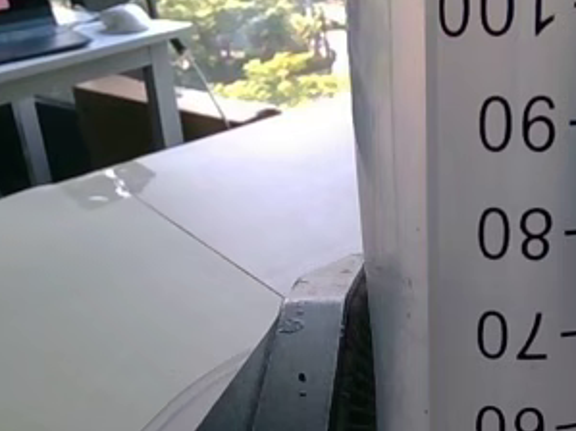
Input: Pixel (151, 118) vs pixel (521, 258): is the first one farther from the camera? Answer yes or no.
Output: yes
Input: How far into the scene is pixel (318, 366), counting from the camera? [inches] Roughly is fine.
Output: 3
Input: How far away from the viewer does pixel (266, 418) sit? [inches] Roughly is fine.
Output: 3
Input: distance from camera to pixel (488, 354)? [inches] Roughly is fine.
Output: 3
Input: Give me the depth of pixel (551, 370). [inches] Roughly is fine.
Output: 3
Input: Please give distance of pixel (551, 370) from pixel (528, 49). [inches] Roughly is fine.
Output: 1
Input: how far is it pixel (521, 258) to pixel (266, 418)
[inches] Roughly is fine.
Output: 1
